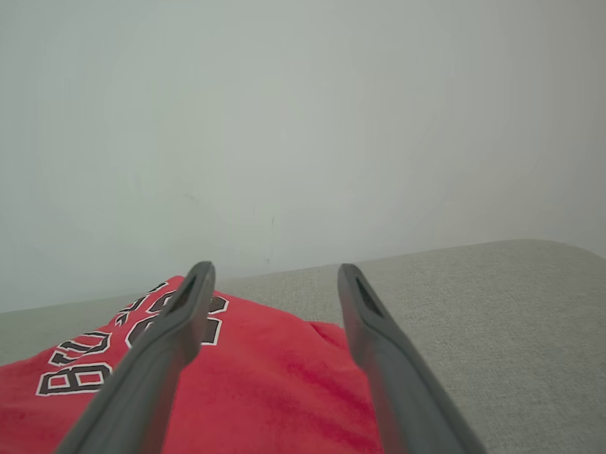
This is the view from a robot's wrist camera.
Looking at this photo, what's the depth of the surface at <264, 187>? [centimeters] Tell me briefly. 54.4 cm from the camera.
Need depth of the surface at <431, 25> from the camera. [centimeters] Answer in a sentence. It's 45.6 cm away.
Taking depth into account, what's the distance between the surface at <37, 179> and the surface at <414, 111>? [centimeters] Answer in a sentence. The distance is about 67.1 cm.
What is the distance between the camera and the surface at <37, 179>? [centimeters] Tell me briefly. 53.8 cm or so.
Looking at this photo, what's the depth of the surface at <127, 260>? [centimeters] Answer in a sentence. The camera is 59.3 cm from the surface at <127, 260>.
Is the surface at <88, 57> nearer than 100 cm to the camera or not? Yes
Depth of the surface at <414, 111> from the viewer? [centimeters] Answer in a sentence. Its depth is about 50.8 cm.
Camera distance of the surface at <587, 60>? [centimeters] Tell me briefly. 48.8 cm, roughly.
